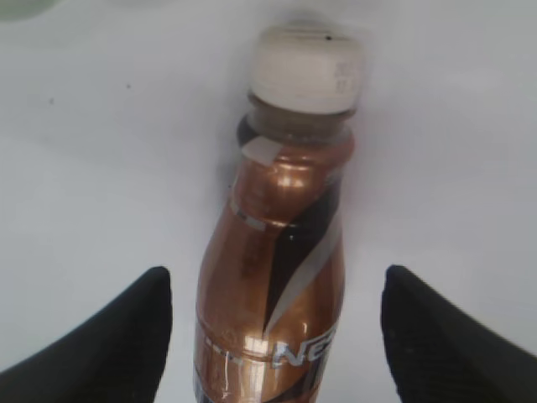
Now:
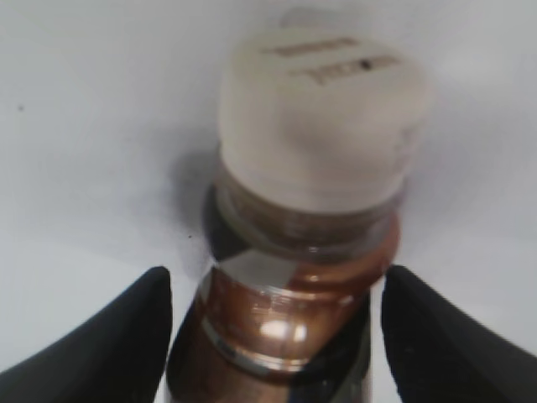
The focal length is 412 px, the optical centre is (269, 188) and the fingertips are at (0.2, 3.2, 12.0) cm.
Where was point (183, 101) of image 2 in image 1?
[231, 72]
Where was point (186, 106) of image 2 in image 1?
[233, 76]
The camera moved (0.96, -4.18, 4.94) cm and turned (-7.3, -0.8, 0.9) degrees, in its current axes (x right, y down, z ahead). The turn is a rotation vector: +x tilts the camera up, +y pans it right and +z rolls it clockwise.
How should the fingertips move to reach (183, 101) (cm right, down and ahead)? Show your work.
In image 1: (231, 72)
Lens distortion: small
Without the rotation = (231, 72) rotated by (7.3, 0.8, -0.9) degrees = (233, 14)
Disparity in y = 14 - 101 = -87 px
Pixels from centre = 14 - 188 = -174 px
Depth = (focal length * move down - pixels from centre * move ahead) / disparity = (412 * (-4.18) - (-174) * 4.94) / (-87) = (-1722.16 - (-859.56)) / (-87) = -862.6 / (-87) = 9.9 cm
Right of the camera = (x - centre x) * depth / focal length = (183 - 269) * 9.9 / 412 = -2.1 cm
Down from the camera = (y - centre y) * depth / focal length = (101 - 188) * 9.9 / 412 = -2.1 cm
Offset = (right, down, depth) - fingertips = (-2.1, -2.1, 9.9) - (0.2, 3.2, 12.0) = (-2.3, -5.3, -2.1) cm
Is that point where the fingertips would close? no
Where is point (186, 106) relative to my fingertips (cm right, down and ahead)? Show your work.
In image 1: (233, 76)
Lens distortion: small
Without the rotation = (233, 76) rotated by (7.3, 0.8, -0.9) degrees = (235, 18)
Disparity in y = 18 - 106 = -88 px
Pixels from centre = 18 - 188 = -170 px
Depth = (focal length * move down - pixels from centre * move ahead) / disparity = (412 * (-4.18) - (-170) * 4.94) / (-88) = (-1722.16 - (-839.8)) / (-88) = -882.36 / (-88) = 10.0 cm
Right of the camera = (x - centre x) * depth / focal length = (186 - 269) * 10.0 / 412 = -2.0 cm
Down from the camera = (y - centre y) * depth / focal length = (106 - 188) * 10.0 / 412 = -2.0 cm
Offset = (right, down, depth) - fingertips = (-2.0, -2.0, 10.0) - (0.2, 3.2, 12.0) = (-2.2, -5.2, -2.0) cm
Is that point where the fingertips would close? no
